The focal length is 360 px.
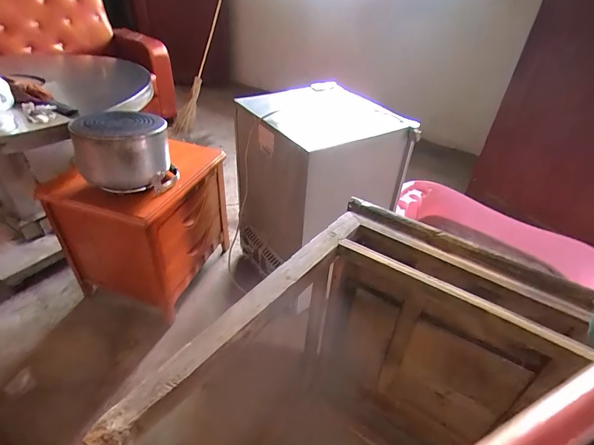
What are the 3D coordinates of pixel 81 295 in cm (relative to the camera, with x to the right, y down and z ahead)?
(-81.5, 27.5, 134.5)

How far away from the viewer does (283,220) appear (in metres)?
1.343

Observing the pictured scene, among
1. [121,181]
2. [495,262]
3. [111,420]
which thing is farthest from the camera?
[121,181]

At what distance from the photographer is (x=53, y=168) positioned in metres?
1.223

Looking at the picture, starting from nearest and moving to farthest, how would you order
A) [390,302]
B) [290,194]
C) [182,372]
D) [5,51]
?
1. [182,372]
2. [390,302]
3. [290,194]
4. [5,51]

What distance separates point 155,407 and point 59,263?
119.1 centimetres

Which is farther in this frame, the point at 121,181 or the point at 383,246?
the point at 121,181

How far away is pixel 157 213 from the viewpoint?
3.624 ft

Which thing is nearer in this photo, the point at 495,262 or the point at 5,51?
the point at 495,262

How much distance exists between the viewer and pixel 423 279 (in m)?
0.629

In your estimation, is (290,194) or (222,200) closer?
(290,194)

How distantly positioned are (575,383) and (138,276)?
124.0 centimetres

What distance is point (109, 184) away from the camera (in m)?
1.028

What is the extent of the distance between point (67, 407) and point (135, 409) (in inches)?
33.63

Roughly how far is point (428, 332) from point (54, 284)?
4.355 ft

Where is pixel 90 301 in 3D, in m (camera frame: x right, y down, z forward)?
(-0.784, 0.301, 1.351)

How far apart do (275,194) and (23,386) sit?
0.980 m

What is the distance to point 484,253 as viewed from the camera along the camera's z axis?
0.695 metres

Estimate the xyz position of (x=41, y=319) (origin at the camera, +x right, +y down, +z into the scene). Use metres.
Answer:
(-0.925, 0.351, 1.287)

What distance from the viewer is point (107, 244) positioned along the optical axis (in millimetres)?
1190

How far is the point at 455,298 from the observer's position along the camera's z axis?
1.979 ft

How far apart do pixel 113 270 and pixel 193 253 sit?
10.68 inches

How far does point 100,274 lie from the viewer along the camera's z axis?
48.90 inches
